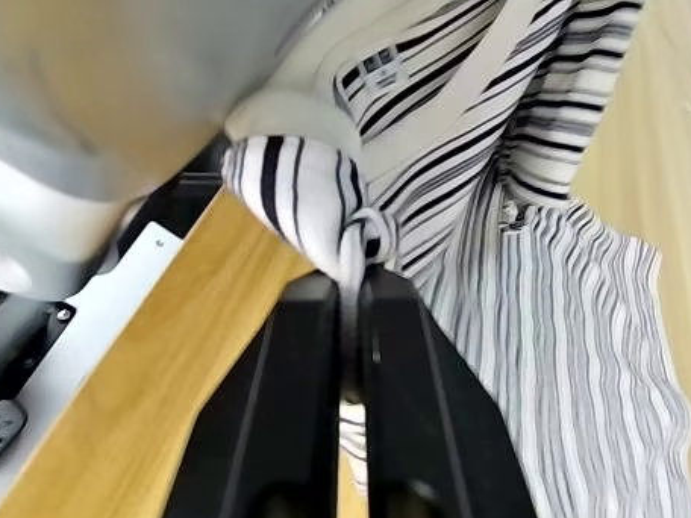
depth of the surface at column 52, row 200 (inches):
6
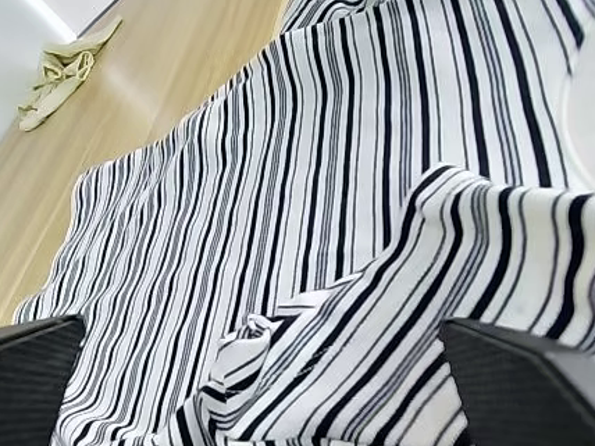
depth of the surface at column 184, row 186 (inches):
11
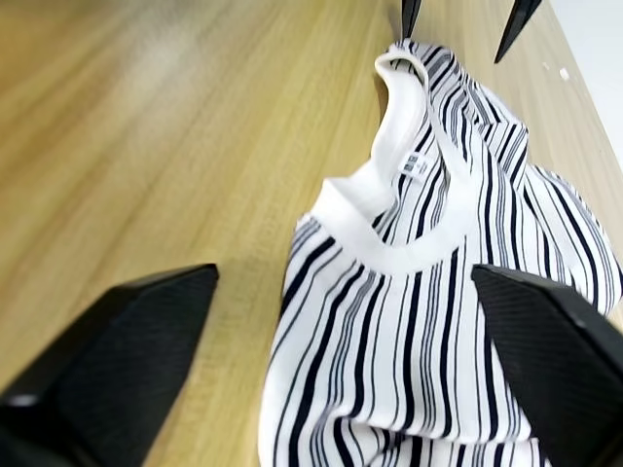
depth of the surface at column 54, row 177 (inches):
4
